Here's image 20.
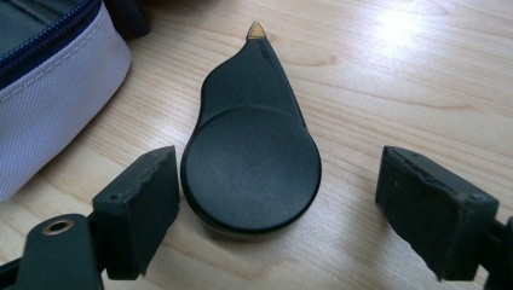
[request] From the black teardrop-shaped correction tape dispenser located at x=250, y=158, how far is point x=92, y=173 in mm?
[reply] 68 mm
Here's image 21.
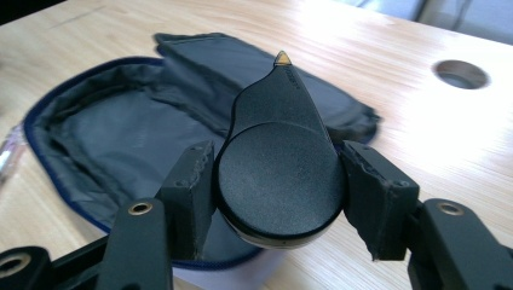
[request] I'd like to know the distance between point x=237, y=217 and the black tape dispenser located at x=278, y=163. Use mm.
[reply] 22 mm
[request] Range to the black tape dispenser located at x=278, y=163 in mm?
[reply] 87 mm
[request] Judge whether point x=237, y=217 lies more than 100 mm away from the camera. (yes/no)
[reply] no
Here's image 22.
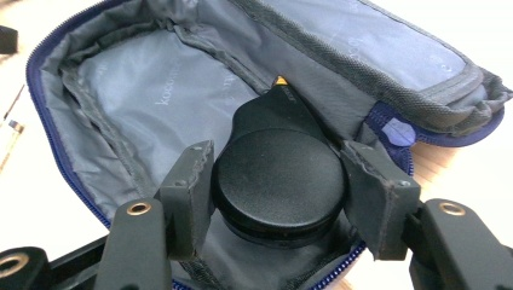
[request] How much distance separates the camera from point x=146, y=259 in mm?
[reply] 50 mm
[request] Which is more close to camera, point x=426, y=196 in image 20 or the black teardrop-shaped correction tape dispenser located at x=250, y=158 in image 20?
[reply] point x=426, y=196 in image 20
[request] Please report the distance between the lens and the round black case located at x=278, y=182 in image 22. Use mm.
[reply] 87 mm
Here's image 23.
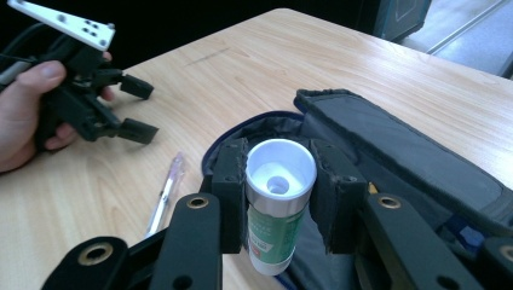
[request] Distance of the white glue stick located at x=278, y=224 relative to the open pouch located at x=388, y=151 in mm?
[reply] 159 mm
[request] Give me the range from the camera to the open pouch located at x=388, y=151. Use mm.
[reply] 213 mm
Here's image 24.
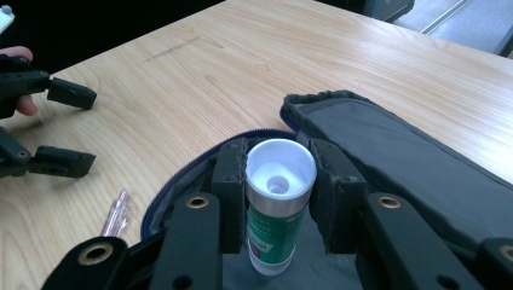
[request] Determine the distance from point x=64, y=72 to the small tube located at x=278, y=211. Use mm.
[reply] 386 mm
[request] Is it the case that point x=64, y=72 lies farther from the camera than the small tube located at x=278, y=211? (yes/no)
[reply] yes
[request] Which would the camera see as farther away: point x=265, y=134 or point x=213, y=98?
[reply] point x=213, y=98
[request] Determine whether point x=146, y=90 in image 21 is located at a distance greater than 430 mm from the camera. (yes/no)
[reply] no
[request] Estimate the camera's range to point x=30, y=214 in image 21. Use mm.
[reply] 190 mm
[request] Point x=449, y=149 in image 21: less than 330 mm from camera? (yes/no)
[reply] yes
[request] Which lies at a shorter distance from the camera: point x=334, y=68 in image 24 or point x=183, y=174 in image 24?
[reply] point x=183, y=174 in image 24
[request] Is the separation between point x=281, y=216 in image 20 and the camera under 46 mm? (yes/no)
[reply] no
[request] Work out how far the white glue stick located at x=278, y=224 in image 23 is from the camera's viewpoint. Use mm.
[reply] 92 mm
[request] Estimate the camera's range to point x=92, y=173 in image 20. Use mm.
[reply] 108 mm
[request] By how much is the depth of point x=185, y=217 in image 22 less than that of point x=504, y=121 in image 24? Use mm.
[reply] 163 mm
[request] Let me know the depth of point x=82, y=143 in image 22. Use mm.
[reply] 142 mm
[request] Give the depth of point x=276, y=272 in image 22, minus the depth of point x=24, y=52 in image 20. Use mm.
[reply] 22 mm
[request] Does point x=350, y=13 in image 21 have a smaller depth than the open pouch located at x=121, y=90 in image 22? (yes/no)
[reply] no
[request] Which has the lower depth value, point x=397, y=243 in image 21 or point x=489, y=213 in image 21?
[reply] point x=397, y=243 in image 21
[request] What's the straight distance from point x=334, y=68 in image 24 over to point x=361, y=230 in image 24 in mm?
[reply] 265 mm
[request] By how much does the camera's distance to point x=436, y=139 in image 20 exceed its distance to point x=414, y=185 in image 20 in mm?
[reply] 44 mm
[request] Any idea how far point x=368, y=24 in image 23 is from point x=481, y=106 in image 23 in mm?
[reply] 1125 mm
